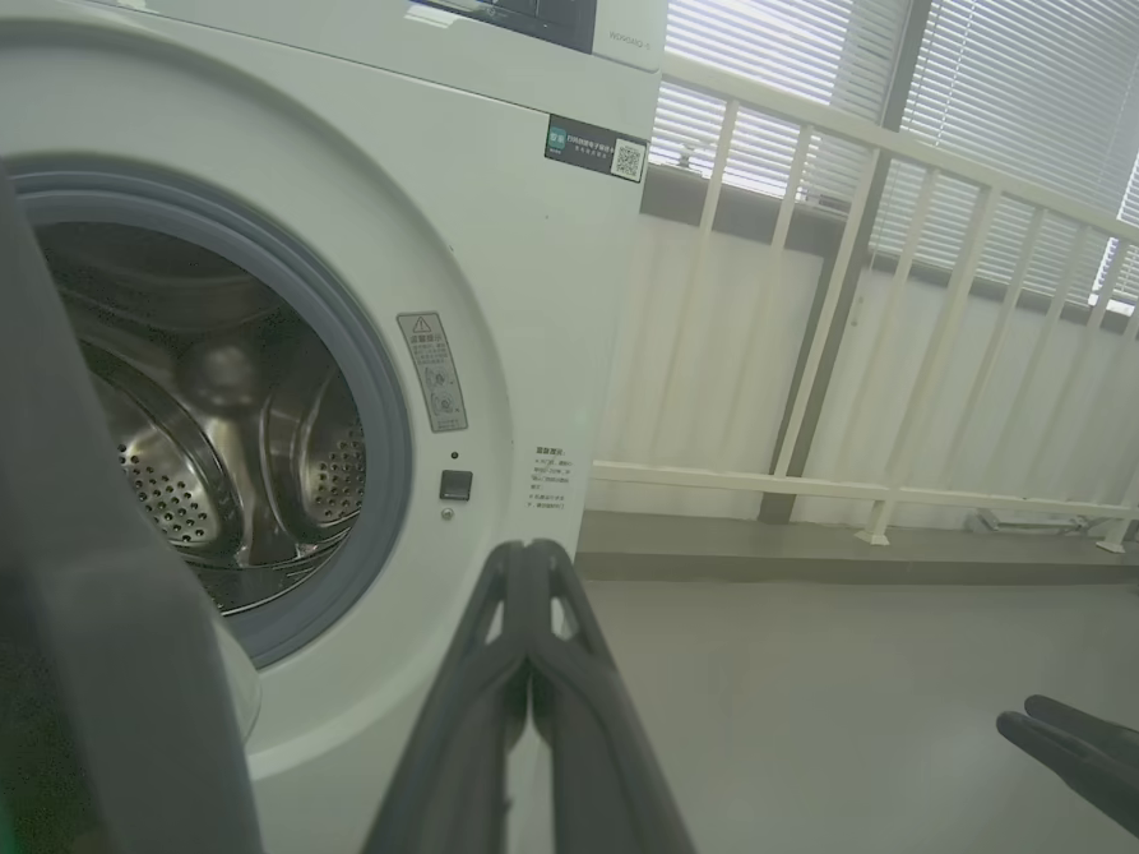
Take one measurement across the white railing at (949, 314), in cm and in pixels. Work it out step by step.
Real size ≈ 81.9 cm
Opposite edges: (906, 503), (984, 166)
Apparent size = sqrt((984 - 906)^2 + (503 - 166)^2) = 346 px
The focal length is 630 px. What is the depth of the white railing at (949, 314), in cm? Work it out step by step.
Depth = focal length * real size / apparent size = 630 * 81.9 / 346 = 149.1 cm
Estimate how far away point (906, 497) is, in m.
1.63
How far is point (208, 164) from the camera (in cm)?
33.0
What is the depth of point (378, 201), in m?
0.36
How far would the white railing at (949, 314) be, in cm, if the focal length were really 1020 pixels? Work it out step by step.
Depth = focal length * real size / apparent size = 1020 * 81.9 / 346 = 241.4 cm
